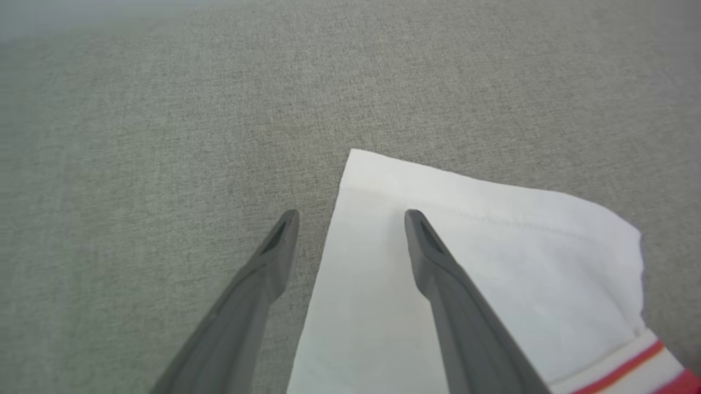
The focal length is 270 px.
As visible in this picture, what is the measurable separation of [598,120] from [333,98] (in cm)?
12.5

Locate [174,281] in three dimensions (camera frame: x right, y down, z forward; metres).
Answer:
(-0.066, 0.035, 0.100)

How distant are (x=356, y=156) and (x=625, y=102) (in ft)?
0.449

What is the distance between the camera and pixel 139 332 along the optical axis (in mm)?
95

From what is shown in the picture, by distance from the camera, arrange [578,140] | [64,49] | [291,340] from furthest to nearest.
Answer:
[64,49] → [578,140] → [291,340]

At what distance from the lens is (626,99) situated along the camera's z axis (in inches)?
4.93

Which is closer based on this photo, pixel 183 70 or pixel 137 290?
pixel 137 290

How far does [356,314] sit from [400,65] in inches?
4.50

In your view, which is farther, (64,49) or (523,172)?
(64,49)

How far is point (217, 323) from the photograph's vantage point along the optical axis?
0.199 feet

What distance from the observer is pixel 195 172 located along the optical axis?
11.3 cm

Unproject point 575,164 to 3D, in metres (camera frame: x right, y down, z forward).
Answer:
(0.099, -0.011, 0.113)

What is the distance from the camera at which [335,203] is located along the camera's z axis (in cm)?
10.6

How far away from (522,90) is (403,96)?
5.8 cm

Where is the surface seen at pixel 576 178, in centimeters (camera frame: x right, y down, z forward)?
(9.7, -0.5, 11.1)

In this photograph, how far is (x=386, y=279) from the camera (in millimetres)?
100

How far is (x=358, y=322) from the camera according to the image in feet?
0.309

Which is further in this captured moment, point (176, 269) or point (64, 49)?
point (64, 49)

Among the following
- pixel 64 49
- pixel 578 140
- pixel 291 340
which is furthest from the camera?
pixel 64 49

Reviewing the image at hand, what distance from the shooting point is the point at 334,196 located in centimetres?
10.5

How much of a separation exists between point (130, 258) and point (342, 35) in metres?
0.142

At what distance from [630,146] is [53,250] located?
0.256 m

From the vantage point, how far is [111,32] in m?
0.149
